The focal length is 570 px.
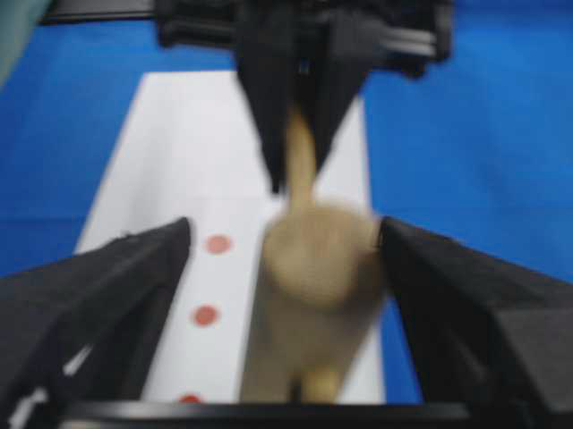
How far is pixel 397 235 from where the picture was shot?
144 mm

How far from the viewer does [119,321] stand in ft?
0.452

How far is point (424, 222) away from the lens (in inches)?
16.91

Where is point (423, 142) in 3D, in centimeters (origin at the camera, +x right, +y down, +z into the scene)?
(12.7, -6.0, 49.3)

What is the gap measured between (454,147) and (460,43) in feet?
0.563

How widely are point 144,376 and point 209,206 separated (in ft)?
0.996

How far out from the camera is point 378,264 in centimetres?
15.7

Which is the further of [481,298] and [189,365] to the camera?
[189,365]

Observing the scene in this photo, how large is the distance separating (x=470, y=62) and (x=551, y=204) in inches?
7.89

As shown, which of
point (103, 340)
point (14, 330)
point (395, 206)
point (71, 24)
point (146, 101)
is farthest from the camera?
point (71, 24)

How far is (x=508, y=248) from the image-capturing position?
0.407 metres

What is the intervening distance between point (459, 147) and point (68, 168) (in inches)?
13.27

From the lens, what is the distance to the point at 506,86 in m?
0.539

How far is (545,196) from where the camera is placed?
0.440m

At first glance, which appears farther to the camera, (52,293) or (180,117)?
(180,117)

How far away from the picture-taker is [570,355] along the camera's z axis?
87mm

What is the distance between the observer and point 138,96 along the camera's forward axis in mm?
554

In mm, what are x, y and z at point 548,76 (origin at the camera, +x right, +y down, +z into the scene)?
(261, -130, 545)

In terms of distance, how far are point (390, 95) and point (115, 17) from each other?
333 mm

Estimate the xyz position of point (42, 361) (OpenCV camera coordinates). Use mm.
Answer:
(-37, 24, 90)

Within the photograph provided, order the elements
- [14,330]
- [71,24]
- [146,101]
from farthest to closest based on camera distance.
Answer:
[71,24] → [146,101] → [14,330]

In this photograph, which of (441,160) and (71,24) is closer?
(441,160)

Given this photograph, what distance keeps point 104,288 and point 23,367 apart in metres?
0.023
